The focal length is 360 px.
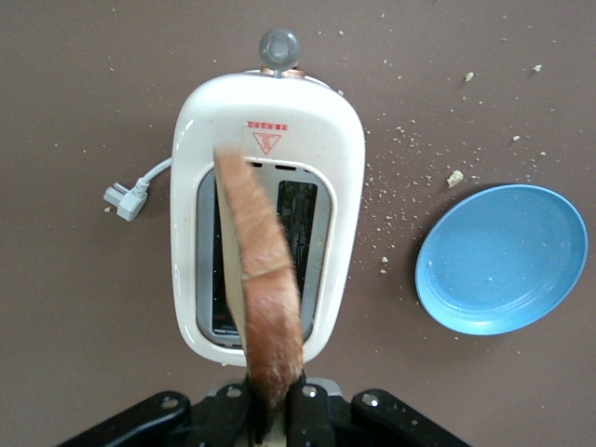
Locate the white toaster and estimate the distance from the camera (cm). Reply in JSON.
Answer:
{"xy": [319, 140], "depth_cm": 22.1}

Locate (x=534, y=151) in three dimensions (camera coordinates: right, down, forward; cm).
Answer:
(25.3, -8.3, 38.9)

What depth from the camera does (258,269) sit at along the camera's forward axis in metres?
0.126

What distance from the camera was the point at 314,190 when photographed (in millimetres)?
241

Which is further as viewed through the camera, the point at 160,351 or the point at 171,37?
the point at 160,351

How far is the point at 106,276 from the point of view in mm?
437

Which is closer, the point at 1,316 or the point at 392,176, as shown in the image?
the point at 392,176

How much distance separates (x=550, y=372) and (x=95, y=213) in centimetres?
64.2

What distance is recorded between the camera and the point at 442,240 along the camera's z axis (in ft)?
1.383

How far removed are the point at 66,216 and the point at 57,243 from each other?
3.9 cm

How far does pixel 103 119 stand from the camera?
1.203ft

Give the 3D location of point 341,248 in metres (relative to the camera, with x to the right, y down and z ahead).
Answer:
(0.028, 0.014, 0.253)

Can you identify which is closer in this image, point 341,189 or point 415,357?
point 341,189

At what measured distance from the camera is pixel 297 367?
119 mm

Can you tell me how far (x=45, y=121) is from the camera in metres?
0.366

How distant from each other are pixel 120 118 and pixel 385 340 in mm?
415

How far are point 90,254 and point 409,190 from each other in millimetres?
379

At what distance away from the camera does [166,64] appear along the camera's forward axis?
0.348 metres
